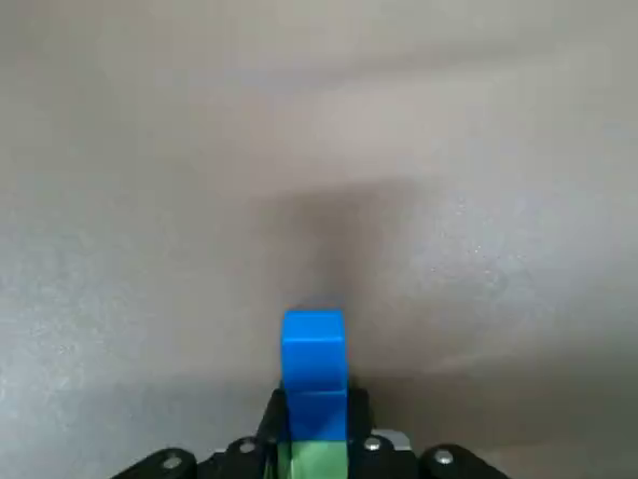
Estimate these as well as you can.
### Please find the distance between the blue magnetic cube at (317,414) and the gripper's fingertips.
About 0.8 in

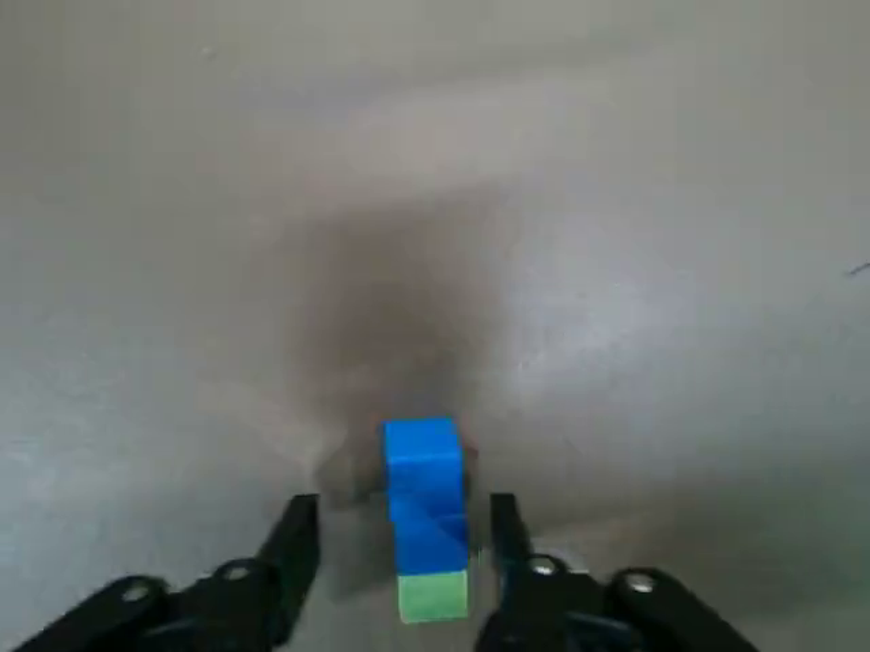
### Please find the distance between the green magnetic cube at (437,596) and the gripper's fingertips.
About 1.0 in

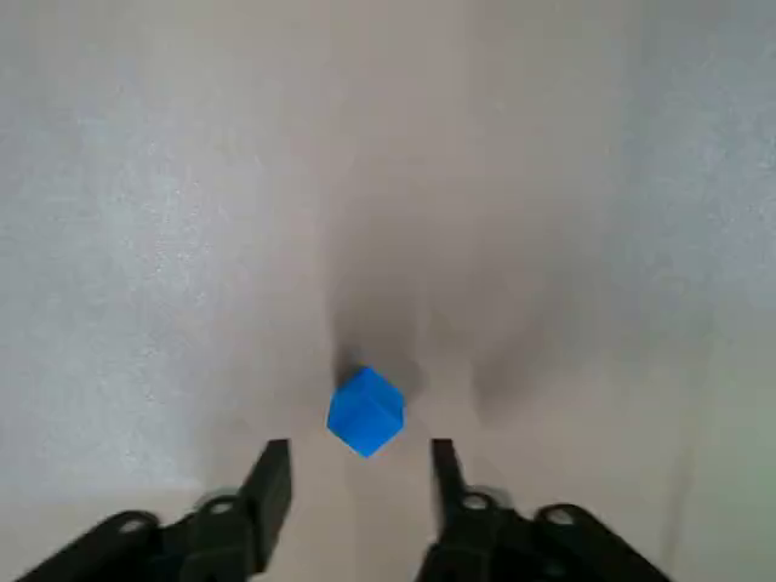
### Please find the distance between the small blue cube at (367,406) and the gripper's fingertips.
About 0.7 in

